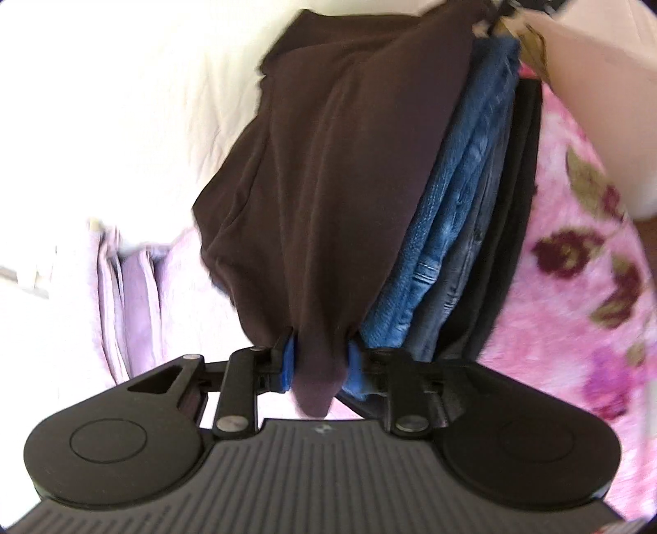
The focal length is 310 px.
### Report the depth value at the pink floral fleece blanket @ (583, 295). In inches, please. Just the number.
7

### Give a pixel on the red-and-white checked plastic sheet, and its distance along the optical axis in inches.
No red-and-white checked plastic sheet in view

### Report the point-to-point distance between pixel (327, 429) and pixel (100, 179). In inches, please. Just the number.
26

